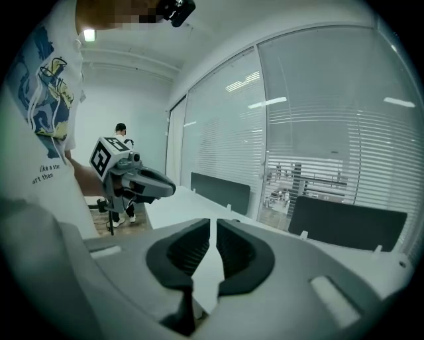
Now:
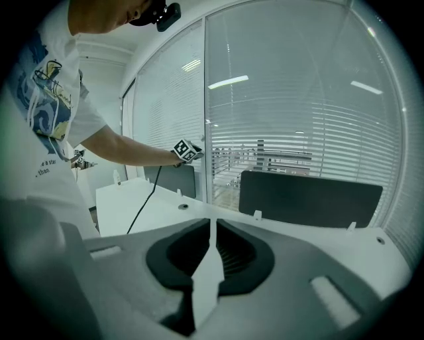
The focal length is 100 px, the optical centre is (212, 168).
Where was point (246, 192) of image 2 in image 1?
[297, 214]
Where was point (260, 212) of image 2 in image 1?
[306, 232]
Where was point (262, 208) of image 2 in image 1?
[309, 229]
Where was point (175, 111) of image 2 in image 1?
[233, 133]
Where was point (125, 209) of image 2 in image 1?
[178, 216]
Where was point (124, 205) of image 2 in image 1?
[175, 212]
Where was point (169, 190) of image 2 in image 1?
[218, 204]
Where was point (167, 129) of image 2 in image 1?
[222, 148]
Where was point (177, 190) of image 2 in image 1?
[228, 206]
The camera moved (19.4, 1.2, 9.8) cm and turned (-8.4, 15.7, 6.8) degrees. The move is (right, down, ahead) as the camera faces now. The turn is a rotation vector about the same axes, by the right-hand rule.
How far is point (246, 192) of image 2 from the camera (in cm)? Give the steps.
In image 1: (297, 214)
Lens distortion: too large to triangulate
Depth by eye ≈ 47.8 cm
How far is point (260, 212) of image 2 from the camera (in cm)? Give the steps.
In image 1: (306, 232)
Lens distortion: too large to triangulate
Depth by eye ≈ 45.2 cm
